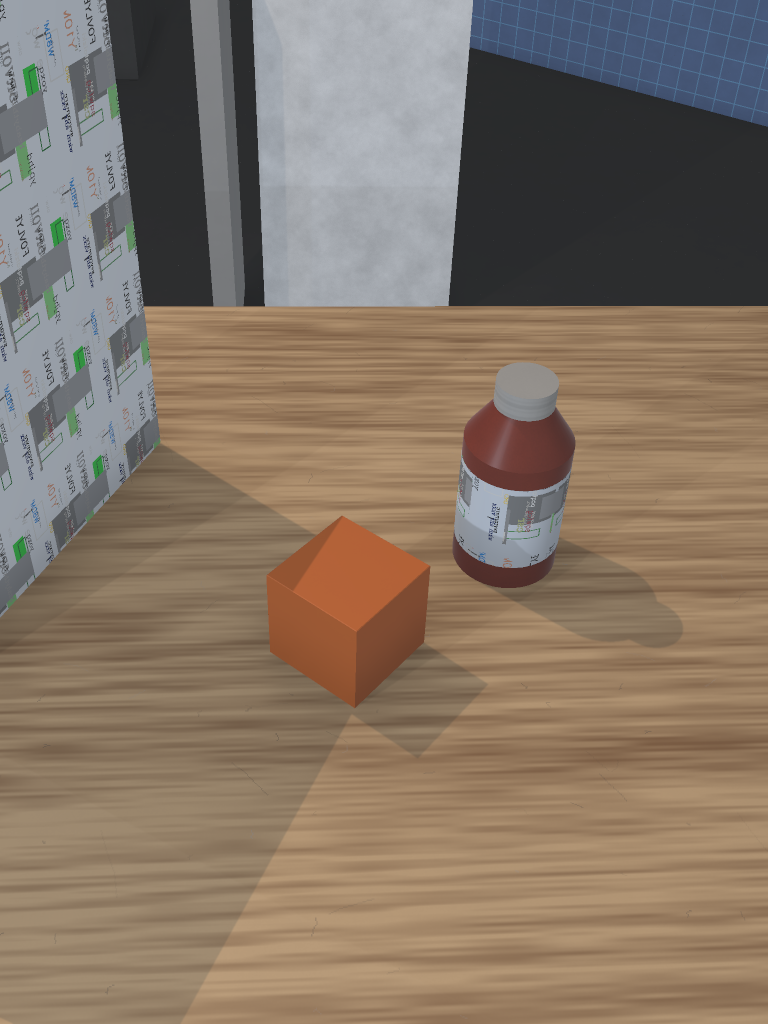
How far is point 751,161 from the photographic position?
9.560ft

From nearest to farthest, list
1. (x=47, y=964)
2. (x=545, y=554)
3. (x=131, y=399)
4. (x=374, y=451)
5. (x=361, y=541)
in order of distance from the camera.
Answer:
1. (x=47, y=964)
2. (x=361, y=541)
3. (x=545, y=554)
4. (x=131, y=399)
5. (x=374, y=451)

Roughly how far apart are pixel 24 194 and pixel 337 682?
25.8cm

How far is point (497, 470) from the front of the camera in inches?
21.81

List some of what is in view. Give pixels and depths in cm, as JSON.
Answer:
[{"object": "bottle", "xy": [513, 480], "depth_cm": 55.5}]

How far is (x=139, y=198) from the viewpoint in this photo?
104.78 inches

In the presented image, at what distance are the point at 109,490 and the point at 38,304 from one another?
13.9 centimetres

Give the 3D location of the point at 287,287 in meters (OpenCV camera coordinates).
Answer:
(-0.188, -0.437, 2.245)

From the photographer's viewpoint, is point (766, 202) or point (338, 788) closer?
point (338, 788)

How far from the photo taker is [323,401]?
719 millimetres

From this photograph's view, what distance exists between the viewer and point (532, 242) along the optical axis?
101.13 inches

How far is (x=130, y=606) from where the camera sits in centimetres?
58.5

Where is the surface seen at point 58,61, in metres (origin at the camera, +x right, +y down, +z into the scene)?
(-0.140, -0.194, 0.496)

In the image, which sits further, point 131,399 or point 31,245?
point 131,399

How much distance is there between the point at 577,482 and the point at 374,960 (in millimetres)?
314

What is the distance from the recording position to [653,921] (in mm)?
467

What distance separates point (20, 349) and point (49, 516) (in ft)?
0.327

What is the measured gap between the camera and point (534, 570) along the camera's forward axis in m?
0.600
